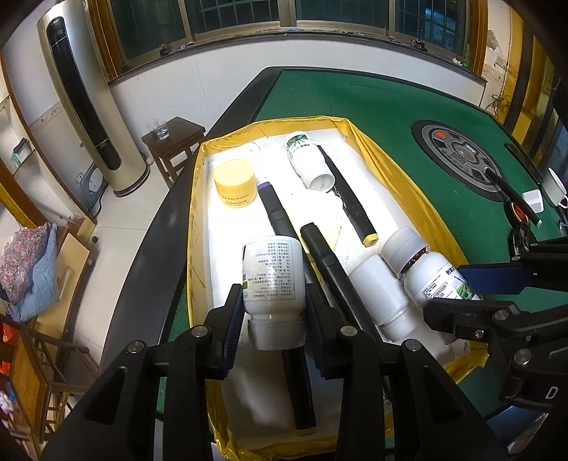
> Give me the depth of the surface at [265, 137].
Close to 227 mm.
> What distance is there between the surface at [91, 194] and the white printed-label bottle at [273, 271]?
It's about 1892 mm.
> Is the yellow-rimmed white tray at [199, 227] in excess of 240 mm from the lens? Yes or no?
no
